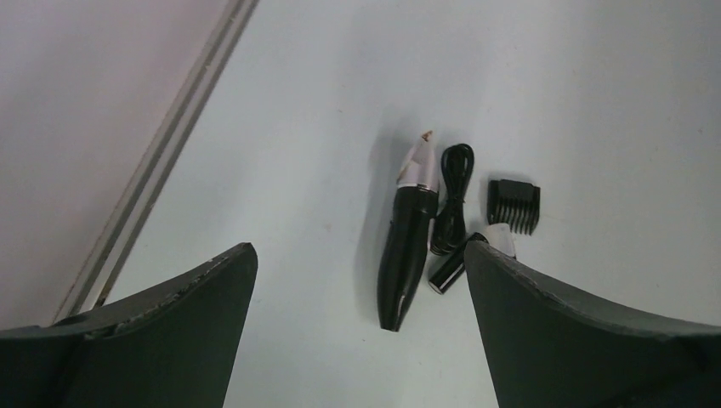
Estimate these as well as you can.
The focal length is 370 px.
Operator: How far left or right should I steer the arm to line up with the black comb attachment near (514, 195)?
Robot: Right 0.147 meters.
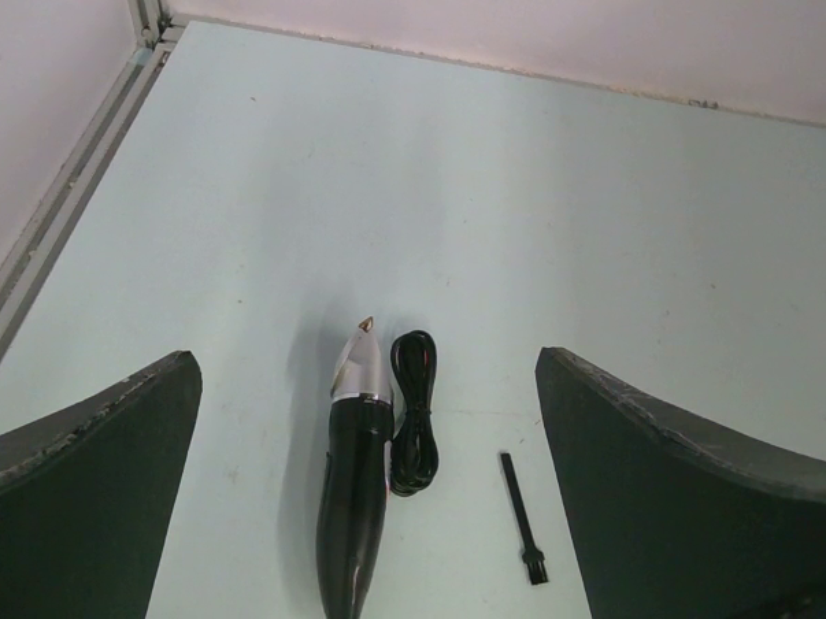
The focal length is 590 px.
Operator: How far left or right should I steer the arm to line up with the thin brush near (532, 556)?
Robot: Right 0.098 meters.
